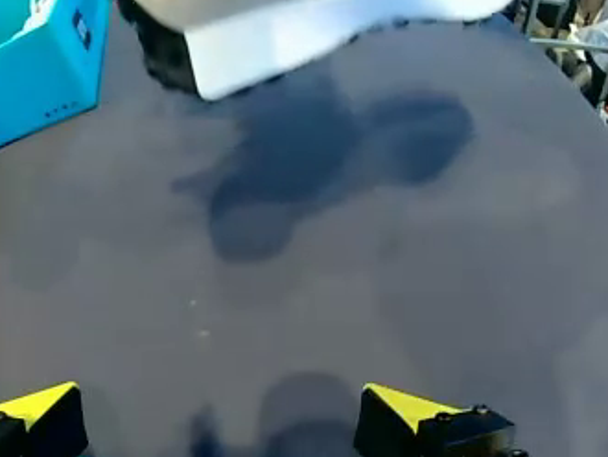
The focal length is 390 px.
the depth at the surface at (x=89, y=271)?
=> 31.0 cm
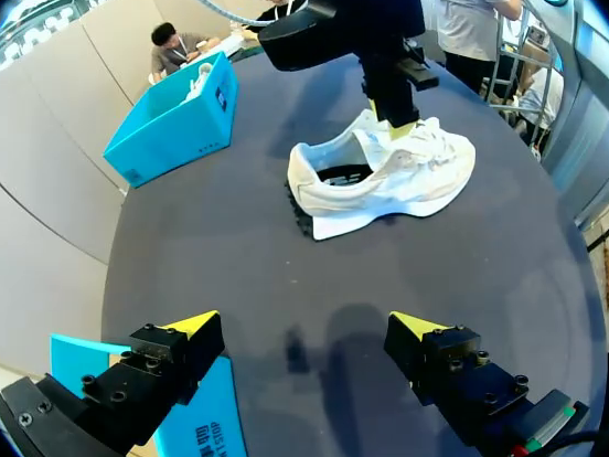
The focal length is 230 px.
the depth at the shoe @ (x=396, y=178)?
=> 24.0 cm
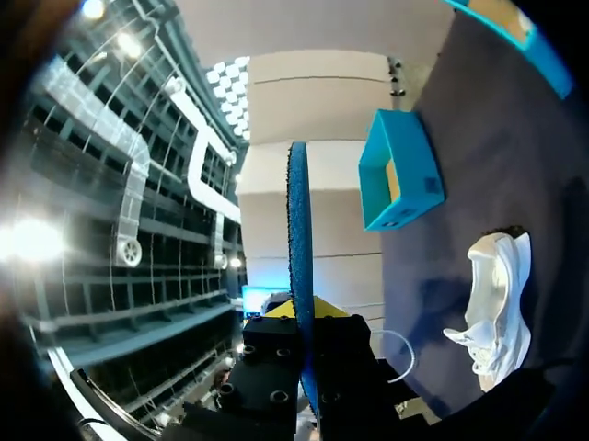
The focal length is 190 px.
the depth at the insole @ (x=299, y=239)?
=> 8.3 cm
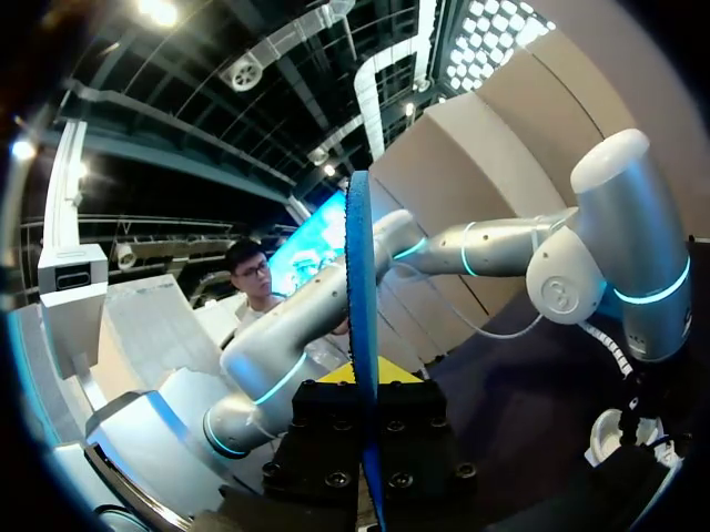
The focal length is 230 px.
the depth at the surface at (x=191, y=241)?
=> 501.1 cm
